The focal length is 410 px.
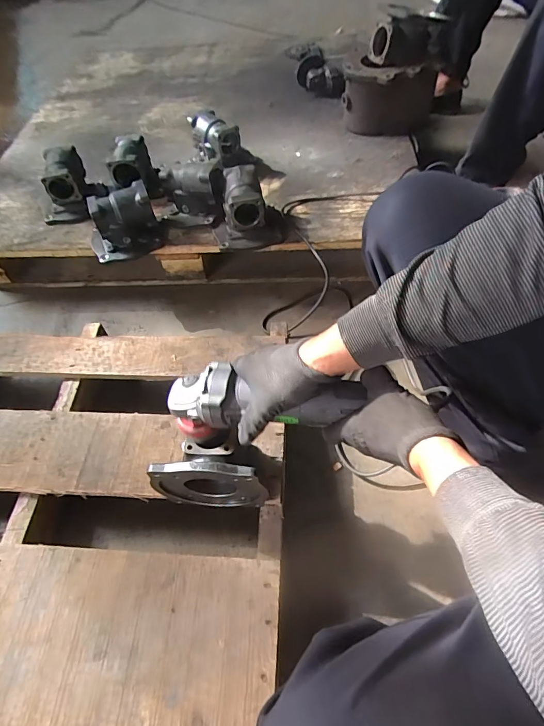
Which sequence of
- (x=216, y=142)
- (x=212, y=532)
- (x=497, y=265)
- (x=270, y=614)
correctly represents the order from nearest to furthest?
(x=497, y=265) < (x=270, y=614) < (x=212, y=532) < (x=216, y=142)

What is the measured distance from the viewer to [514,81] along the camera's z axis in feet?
2.796

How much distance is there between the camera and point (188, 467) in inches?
19.66

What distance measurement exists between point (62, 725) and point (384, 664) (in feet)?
1.519

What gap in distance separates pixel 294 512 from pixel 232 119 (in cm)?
108.2

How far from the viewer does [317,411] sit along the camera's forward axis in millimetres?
468

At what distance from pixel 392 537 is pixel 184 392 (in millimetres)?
429

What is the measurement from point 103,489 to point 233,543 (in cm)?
22.8

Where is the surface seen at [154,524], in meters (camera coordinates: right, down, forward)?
(-0.203, 0.278, 0.706)

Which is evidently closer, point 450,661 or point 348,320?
point 450,661

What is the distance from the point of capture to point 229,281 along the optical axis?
3.304 ft

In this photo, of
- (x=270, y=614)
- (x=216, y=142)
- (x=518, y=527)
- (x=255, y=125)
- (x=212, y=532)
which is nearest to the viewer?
(x=518, y=527)

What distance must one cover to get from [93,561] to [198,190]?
2.352ft

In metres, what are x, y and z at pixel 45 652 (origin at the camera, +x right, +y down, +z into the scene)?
(-0.288, 0.368, 0.523)

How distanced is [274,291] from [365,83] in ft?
1.739

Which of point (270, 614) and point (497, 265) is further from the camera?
point (270, 614)

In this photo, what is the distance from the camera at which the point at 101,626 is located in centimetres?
53.6

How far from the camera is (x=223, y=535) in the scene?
0.696 metres

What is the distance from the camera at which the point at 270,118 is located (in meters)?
1.158

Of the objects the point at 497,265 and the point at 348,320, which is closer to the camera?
the point at 497,265

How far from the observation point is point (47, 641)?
0.529 metres

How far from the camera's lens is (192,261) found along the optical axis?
947mm

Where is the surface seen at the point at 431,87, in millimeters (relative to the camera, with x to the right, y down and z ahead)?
(393, -678, 1011)
